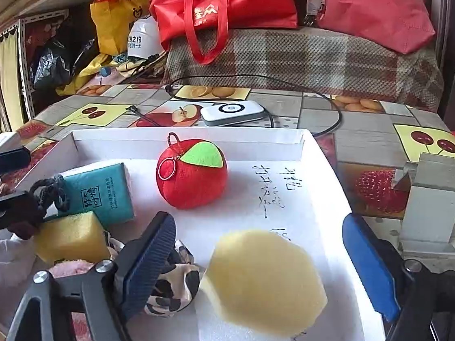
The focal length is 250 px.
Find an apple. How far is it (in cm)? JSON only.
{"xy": [192, 175], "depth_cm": 18.9}
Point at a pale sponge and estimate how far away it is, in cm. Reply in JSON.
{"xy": [266, 282], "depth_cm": 10.9}
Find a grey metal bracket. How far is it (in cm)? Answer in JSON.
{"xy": [432, 197], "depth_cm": 16.9}
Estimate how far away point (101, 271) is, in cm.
6.1
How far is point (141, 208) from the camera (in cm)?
20.7
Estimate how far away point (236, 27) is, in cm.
56.1
